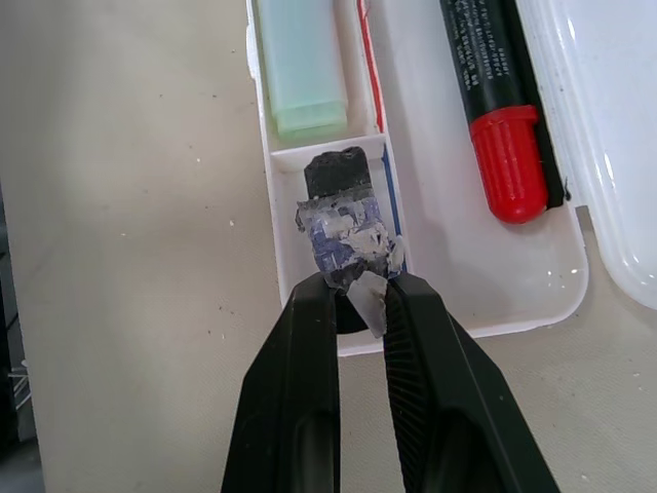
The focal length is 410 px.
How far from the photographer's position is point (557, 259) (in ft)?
0.41

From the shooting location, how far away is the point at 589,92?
116 mm

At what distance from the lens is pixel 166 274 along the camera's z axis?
146mm

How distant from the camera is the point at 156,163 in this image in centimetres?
15.4

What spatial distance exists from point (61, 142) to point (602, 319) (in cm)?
20.2

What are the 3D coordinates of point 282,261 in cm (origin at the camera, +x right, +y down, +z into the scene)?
(-1.3, 0.5, 13.0)

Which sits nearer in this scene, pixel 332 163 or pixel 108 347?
pixel 332 163

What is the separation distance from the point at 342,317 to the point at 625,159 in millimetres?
94

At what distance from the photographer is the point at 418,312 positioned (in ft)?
0.24

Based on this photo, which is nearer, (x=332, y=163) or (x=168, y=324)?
(x=332, y=163)

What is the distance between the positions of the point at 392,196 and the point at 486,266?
0.122ft

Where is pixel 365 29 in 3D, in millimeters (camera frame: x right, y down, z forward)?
(14, -74, 137)

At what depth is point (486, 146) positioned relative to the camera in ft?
0.41

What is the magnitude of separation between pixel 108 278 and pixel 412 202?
0.11m

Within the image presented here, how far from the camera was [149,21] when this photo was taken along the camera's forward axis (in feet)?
0.53

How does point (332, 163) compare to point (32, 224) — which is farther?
point (32, 224)

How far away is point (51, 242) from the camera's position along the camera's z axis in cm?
14.9

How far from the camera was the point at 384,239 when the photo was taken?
95 mm

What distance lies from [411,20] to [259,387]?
0.448ft

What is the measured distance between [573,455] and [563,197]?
7.9cm

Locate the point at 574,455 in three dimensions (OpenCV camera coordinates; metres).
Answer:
(0.077, 0.064, 0.123)
